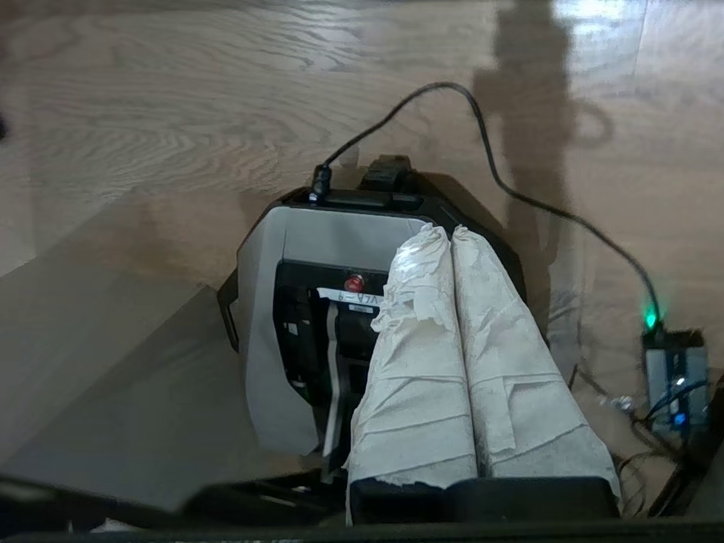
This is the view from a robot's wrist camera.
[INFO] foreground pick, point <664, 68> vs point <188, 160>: point <664, 68>
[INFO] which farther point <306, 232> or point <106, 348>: point <106, 348>
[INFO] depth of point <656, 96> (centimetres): 66
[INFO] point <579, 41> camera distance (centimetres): 67
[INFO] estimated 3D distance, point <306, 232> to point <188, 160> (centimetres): 48
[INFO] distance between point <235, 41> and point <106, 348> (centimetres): 66
